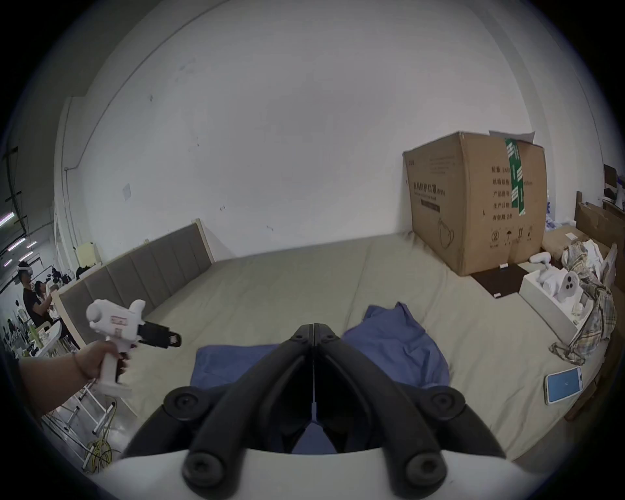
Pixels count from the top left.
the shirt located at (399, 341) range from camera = 365 millimetres.
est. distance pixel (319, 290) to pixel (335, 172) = 725 millimetres.
